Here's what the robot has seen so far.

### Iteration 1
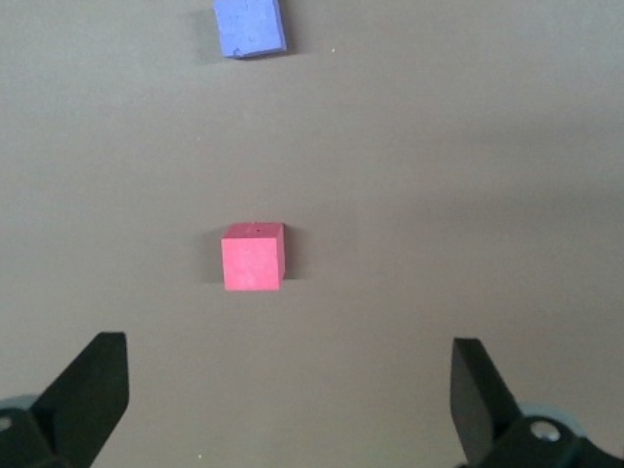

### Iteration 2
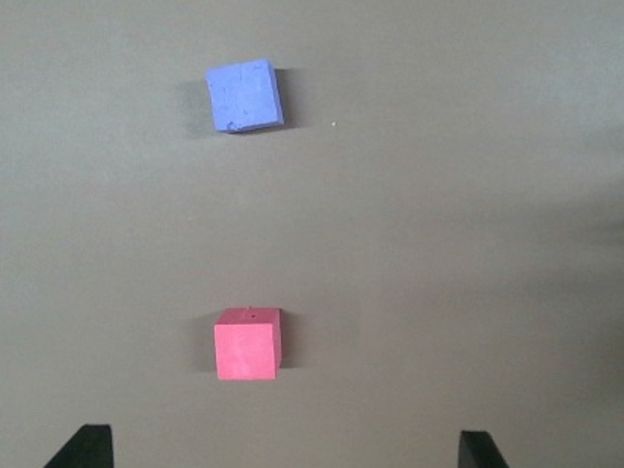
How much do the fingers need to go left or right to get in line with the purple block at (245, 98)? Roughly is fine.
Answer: left: 65 mm
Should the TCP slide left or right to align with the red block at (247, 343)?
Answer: left
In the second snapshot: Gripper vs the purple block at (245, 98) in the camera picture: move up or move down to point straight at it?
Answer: up
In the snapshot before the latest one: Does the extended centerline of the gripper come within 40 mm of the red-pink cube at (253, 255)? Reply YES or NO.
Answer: NO
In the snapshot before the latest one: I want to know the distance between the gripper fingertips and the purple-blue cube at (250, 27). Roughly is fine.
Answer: approx. 444 mm
